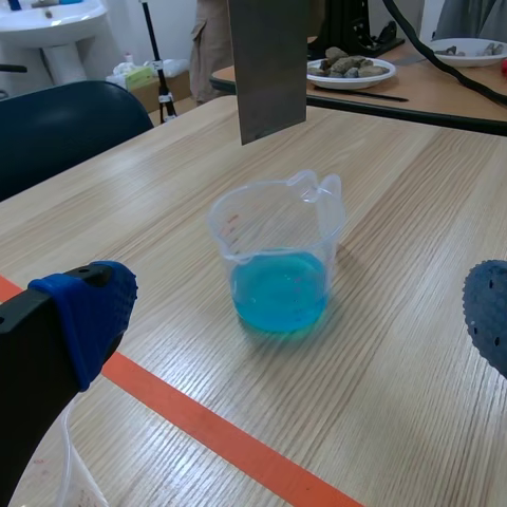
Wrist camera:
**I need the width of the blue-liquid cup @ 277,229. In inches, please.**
Approximately 3.0in.

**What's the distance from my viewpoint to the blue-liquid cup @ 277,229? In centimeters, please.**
Roughly 33.9cm.

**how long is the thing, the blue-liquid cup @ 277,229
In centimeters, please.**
Around 11.2cm long.

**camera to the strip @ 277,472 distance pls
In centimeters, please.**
23.2cm, roughly.

